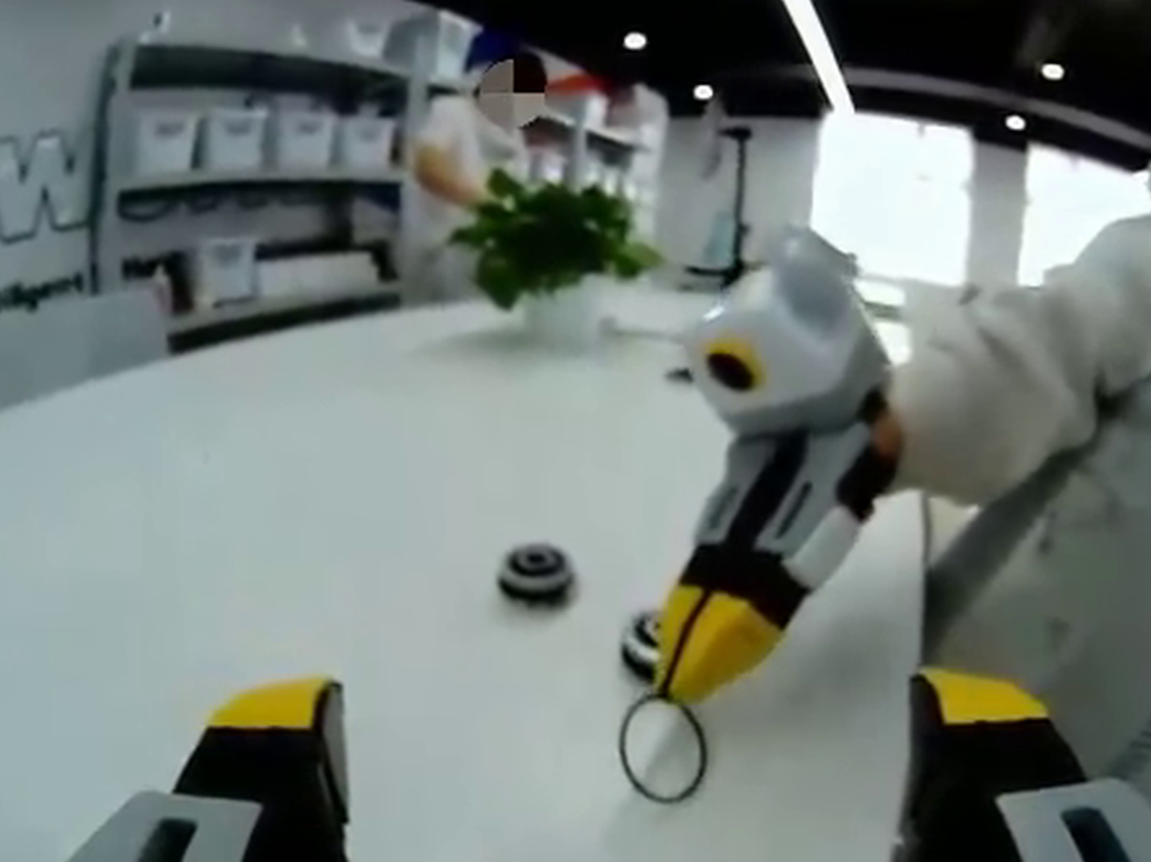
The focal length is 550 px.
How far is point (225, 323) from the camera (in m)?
2.057
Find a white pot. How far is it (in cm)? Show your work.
Location: (563, 318)
Edges: (525, 314), (600, 314)
Apparent size = 600 − 525 = 75 px
Actual size ≈ 13.0 cm
Distance from the camera = focal length × actual size / apparent size = 550 × 13.0 / 75 = 95.3 cm
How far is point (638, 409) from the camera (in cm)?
62.9
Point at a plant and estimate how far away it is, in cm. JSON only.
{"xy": [545, 236], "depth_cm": 84.0}
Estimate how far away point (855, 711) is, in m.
0.220
